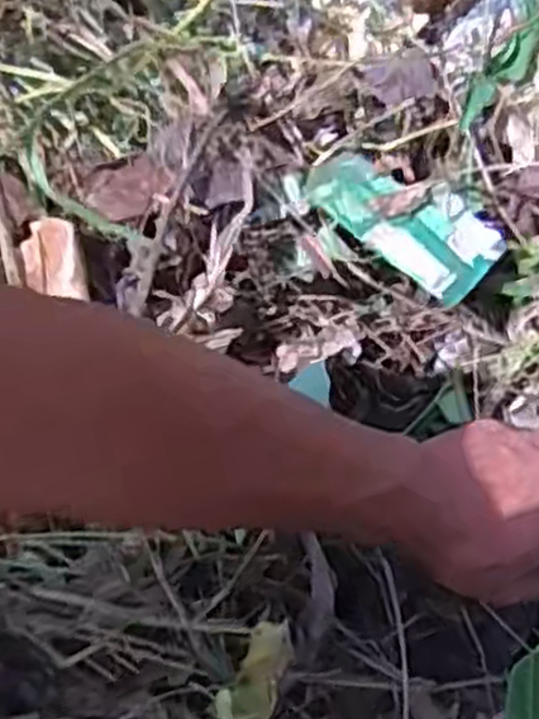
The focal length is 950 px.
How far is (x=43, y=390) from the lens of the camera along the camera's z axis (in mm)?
283

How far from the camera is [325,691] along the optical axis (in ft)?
1.752

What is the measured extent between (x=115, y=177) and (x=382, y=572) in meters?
0.280

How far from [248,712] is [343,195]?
1.061 ft

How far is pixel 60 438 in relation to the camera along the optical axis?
0.956 ft

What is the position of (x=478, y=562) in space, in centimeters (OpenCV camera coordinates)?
(10.9, 10.5, 47.9)

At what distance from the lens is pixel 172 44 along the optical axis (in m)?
0.589

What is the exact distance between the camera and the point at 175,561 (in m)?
0.531

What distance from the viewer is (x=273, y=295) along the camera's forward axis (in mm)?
612

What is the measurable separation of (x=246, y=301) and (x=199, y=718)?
0.834 feet

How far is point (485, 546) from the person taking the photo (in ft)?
1.540

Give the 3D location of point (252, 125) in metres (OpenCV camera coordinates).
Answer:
(-0.010, -0.147, 0.607)

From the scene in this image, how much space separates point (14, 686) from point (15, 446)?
39.0 centimetres

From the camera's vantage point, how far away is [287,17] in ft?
2.672

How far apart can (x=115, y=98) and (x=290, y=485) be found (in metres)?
0.306

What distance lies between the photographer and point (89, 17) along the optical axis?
1.971 ft

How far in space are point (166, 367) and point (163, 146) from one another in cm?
28.6

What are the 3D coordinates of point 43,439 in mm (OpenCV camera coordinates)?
(-66, 24, 287)
